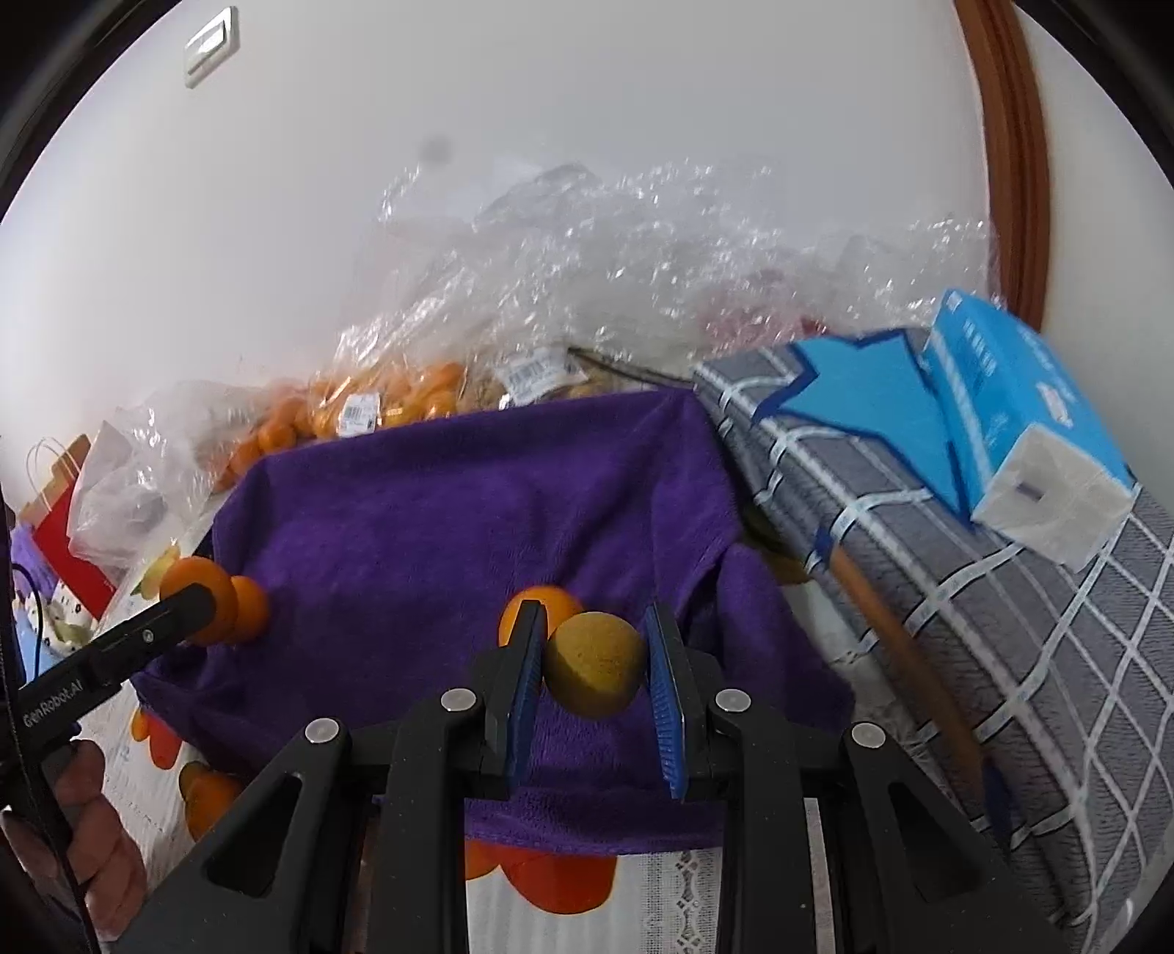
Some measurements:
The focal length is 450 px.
[request] The yellow-green fruit @ <593, 664> width?
[reply] Close to 2.5 centimeters.
[request] quick check: the purple towel @ <389, 548> or the large orange @ <560, 604> closer to cam?
[reply] That's the large orange.
